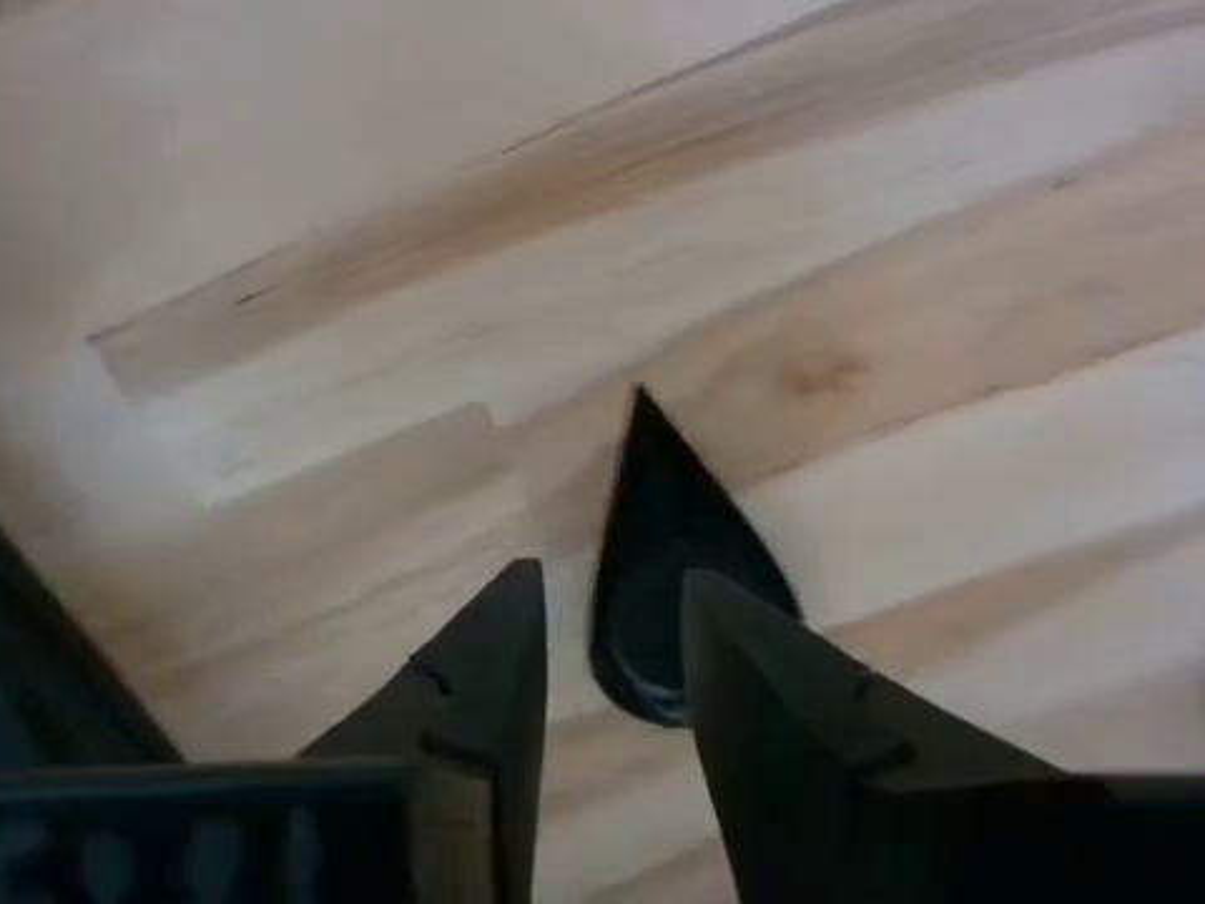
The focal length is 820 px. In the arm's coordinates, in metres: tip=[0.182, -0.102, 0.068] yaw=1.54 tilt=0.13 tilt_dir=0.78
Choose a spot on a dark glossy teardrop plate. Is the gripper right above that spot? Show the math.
Dark glossy teardrop plate: at (679, 528)
Where the gripper would land: (563, 400)
Error right in the image ≈ 0.026 m
Error up in the image ≈ -0.030 m
Image right, in the arm's axes = (cos(yaw), sin(yaw)) = (cos(1.54), sin(1.54)) = (0.031, 1.000)
Image up, in the arm's axes = (-sin(yaw), cos(yaw)) = (-1.000, 0.031)
Move = error right × image right + error up × image up = 0.026 × (0.031, 1.000) + (-0.030) × (-1.000, 0.031) = (0.031, 0.025) m
Target = tip + move = (0.182, -0.102) + (0.031, 0.025) = (0.213, -0.077) m
Distance to move = √(0.031² + 0.025²) = 0.040 m
Lined up (within 0.02 m)? 0.040 ≥ 0.02, so no
